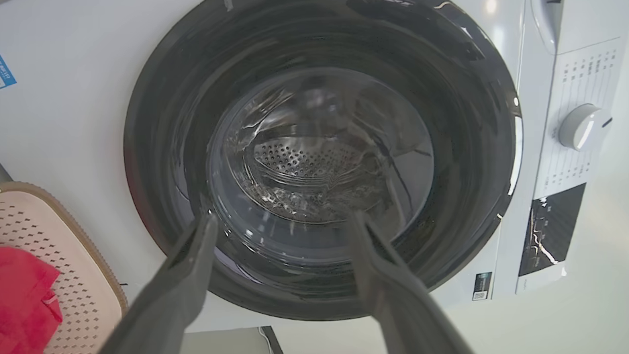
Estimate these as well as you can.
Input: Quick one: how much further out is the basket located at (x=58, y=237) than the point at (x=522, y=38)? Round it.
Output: 5 centimeters
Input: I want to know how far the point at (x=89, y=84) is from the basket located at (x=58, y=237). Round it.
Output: 20 centimeters
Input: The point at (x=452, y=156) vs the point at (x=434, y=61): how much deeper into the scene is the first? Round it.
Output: 7 centimeters
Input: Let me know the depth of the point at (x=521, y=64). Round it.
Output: 34 centimeters
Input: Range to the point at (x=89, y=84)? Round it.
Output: 34 centimeters
